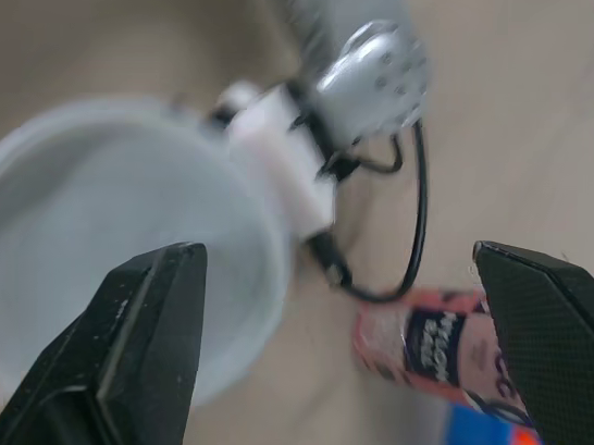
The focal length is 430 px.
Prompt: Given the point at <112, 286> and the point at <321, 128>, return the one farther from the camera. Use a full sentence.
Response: In terms of distance to the camera, between the point at <112, 286> and the point at <321, 128> the larger belongs to the point at <321, 128>.

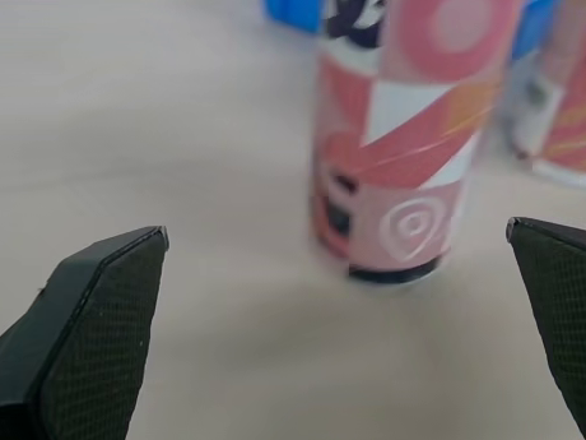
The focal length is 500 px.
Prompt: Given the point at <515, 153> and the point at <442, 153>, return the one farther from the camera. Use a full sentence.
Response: In terms of distance to the camera, between the point at <515, 153> and the point at <442, 153> the larger belongs to the point at <515, 153>.

